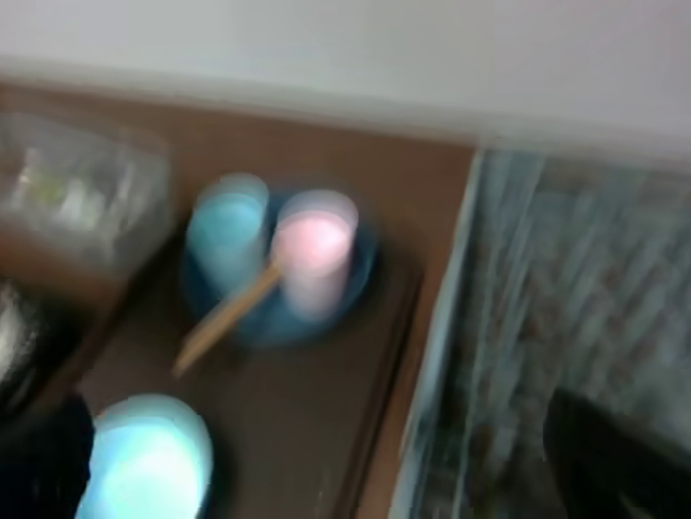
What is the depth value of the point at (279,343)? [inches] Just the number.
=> 18.2
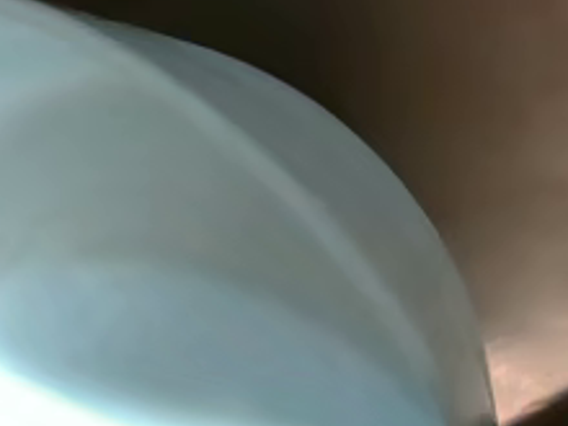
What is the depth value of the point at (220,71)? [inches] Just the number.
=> 5.2
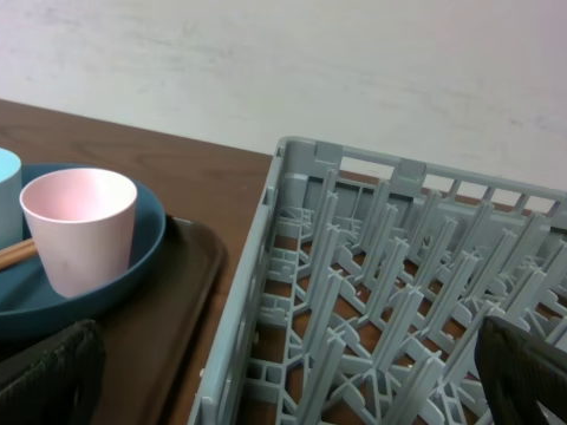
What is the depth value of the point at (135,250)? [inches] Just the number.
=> 12.9
